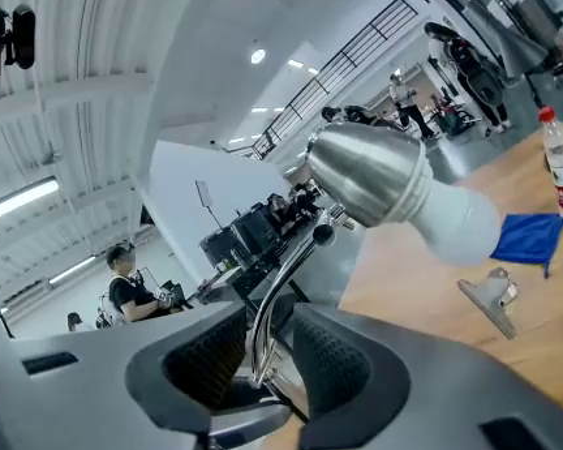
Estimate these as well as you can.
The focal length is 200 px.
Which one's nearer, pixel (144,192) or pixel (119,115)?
Pixel (119,115)
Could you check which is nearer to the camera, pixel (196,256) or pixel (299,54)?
Pixel (196,256)
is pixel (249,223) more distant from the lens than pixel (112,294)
Yes
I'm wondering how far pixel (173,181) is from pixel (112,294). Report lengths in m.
Around 2.25 m
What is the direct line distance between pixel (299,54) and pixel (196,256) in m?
Around 5.75 m
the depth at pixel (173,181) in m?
Around 2.98 m
